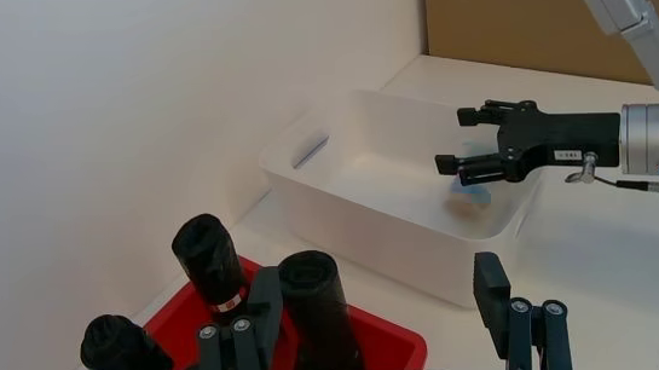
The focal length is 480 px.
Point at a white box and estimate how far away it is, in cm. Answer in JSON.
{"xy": [359, 186], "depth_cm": 66.5}
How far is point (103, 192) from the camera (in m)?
0.47
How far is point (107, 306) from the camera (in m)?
0.50
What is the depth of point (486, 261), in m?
0.18
